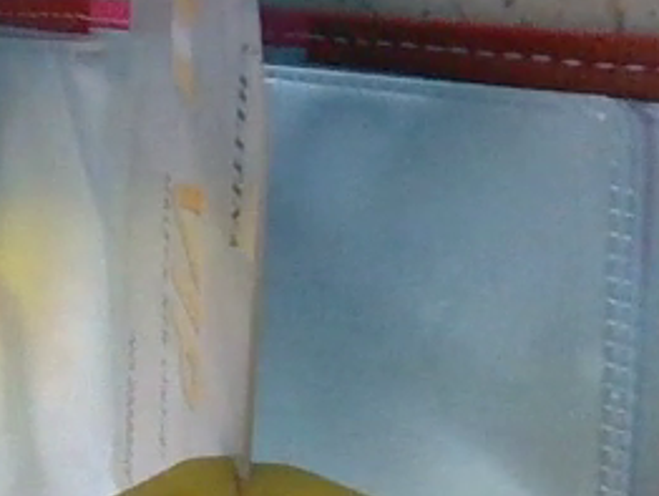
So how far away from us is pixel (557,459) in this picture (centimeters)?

~10.1 centimeters

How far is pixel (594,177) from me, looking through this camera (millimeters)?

~93 millimeters

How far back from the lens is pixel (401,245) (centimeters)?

~10.6 centimeters

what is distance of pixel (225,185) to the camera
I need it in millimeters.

~100 millimeters

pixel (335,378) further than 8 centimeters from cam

Yes

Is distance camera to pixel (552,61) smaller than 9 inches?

Yes

